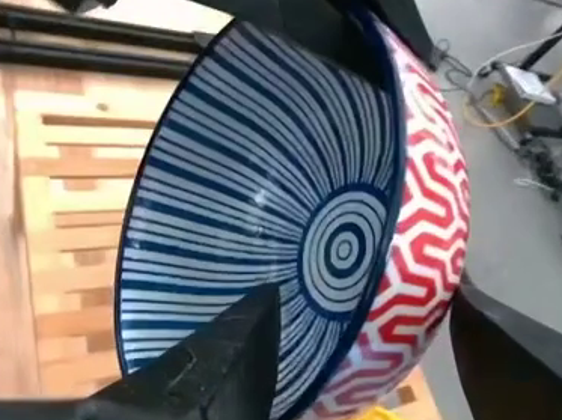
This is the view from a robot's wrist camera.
**Give me the in-plane correction for aiming the gripper at the blue bowl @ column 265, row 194. Report lengths in centimeters. Round it.**
3 cm to the left and 1 cm up, then it's aligned.

**In the approach direction, what's the distance between the fingertips and the blue bowl in centimeters? Round it.**
6 cm in the pointing direction.

